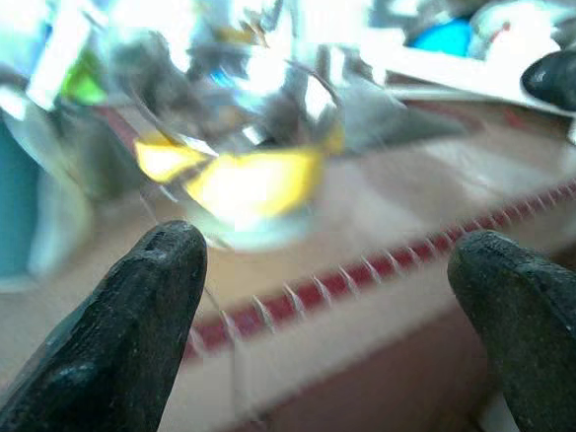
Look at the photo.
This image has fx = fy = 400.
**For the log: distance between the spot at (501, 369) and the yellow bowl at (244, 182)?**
7.5 in

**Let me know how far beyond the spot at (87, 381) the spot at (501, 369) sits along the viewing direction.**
1.0 in

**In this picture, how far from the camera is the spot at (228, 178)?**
9.7 in

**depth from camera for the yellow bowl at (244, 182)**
9.8 in

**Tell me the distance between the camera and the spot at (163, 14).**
23.0 in

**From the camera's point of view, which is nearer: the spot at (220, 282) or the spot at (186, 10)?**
the spot at (220, 282)

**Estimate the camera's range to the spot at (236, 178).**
9.7 in

